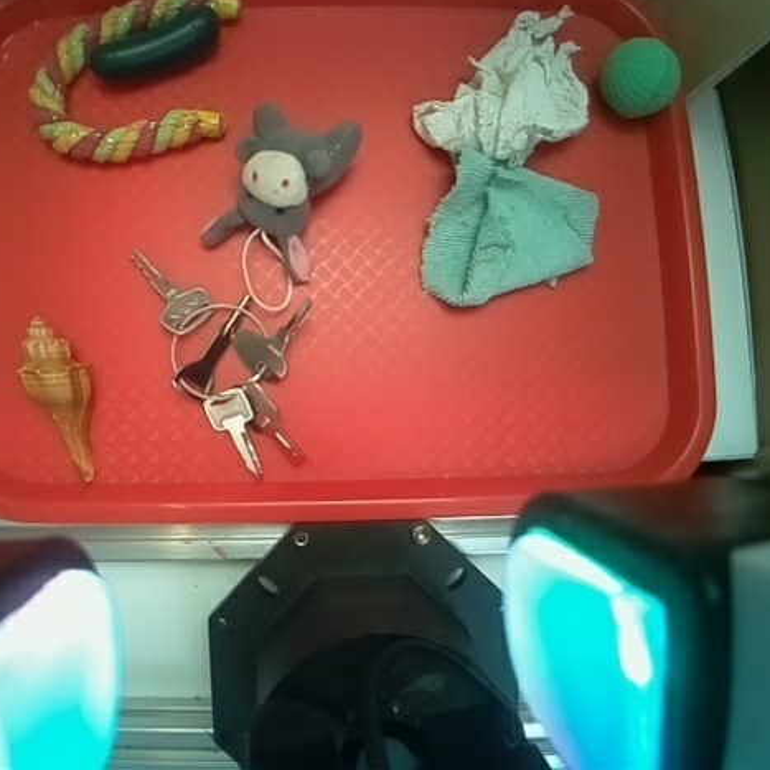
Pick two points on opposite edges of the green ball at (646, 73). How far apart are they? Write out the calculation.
Actual size ≈ 4.2 cm
Edge pixels: (602, 96), (677, 58)
Size in pixels = sqrt((677 - 602)^2 + (96 - 58)^2) = 84 px
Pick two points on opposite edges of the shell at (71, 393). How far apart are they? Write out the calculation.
Actual size ≈ 2.7 cm
Edge pixels: (46, 410), (91, 381)
Size in pixels = sqrt((91 - 46)^2 + (410 - 381)^2) = 54 px
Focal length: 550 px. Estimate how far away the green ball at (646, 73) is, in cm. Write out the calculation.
Distance from the camera = focal length * actual size / size in pixels = 550 * 4.2 / 84 = 27.5 cm
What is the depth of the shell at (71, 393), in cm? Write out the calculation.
Distance from the camera = focal length * actual size / size in pixels = 550 * 2.7 / 54 = 27.5 cm
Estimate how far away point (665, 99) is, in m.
0.28
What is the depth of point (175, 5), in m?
0.29
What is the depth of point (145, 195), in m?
0.30
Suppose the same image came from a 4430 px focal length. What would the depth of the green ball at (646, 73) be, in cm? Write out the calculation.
Distance from the camera = focal length * actual size / size in pixels = 4430 * 4.2 / 84 = 221.5 cm
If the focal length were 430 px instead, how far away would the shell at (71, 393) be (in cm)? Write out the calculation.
Distance from the camera = focal length * actual size / size in pixels = 430 * 2.7 / 54 = 21.5 cm
